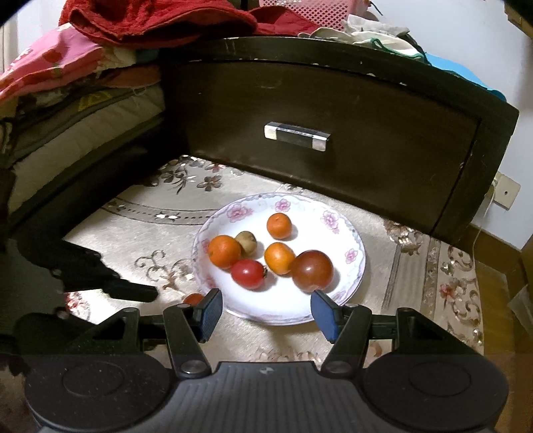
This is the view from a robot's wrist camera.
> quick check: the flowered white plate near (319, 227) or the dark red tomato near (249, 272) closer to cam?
dark red tomato
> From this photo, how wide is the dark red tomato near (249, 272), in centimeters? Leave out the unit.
3.3
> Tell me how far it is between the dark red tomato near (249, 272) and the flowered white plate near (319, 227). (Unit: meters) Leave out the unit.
0.113
